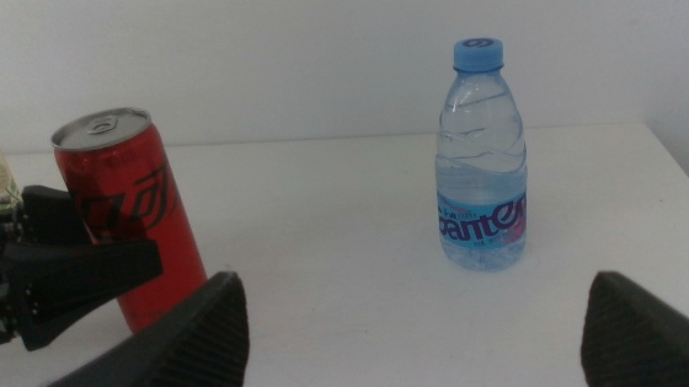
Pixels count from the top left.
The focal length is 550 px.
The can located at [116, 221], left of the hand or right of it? Confirmed: left.
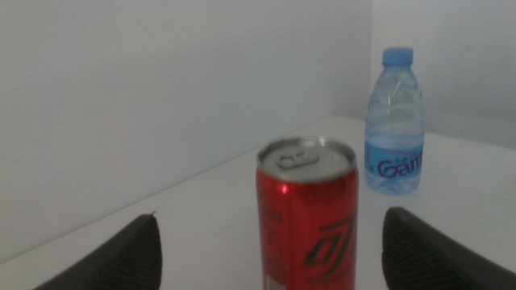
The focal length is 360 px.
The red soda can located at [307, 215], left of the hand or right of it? Confirmed: right.
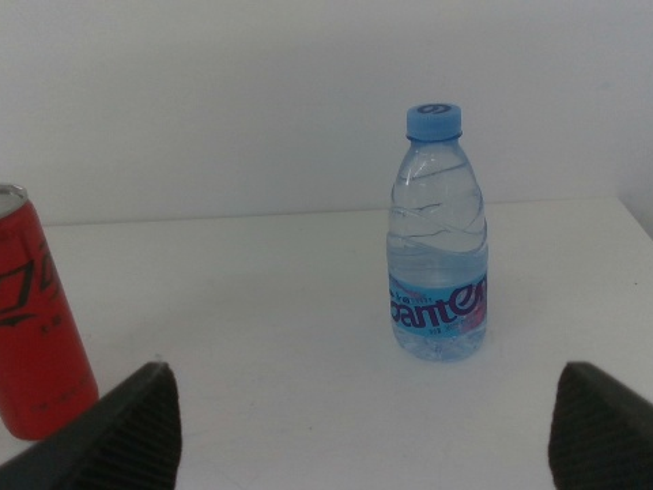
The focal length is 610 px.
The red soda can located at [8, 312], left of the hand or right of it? Confirmed: left.
